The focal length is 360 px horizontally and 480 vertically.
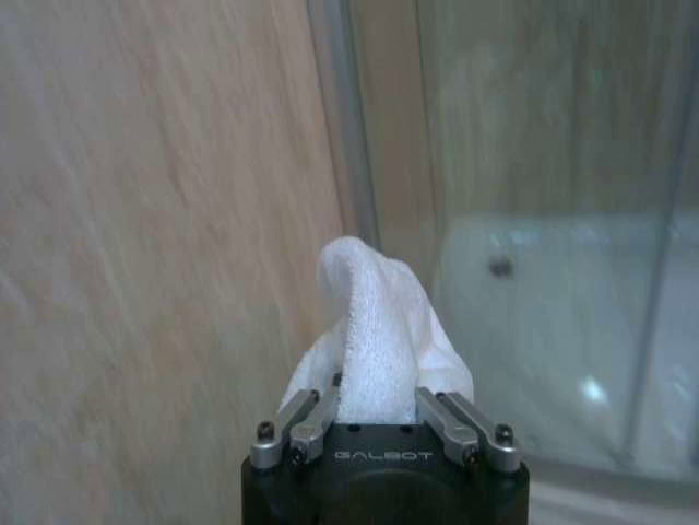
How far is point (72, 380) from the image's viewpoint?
21.5 cm

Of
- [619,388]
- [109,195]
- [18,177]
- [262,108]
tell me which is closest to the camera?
[18,177]

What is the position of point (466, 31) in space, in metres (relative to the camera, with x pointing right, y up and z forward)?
(0.131, 0.203, 0.411)

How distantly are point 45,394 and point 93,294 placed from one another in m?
0.048

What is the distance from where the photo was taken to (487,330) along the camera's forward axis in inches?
21.87

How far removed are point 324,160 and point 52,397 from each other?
35.0 cm

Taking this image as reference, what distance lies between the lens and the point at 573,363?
0.524m

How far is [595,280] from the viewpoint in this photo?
46.9 cm

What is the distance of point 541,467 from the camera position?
1.954ft

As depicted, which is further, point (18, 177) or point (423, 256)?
point (423, 256)

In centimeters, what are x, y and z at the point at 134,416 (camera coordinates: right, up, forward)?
(-15.6, -8.0, 25.2)

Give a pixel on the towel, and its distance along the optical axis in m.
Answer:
(378, 350), 0.174 m

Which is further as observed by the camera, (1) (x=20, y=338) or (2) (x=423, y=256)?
(2) (x=423, y=256)

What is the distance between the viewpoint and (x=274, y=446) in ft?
0.427

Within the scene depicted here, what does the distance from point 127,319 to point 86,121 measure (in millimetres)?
98

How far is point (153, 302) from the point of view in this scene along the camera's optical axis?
0.857ft

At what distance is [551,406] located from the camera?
565 mm

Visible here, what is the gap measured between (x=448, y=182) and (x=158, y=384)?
0.383 m
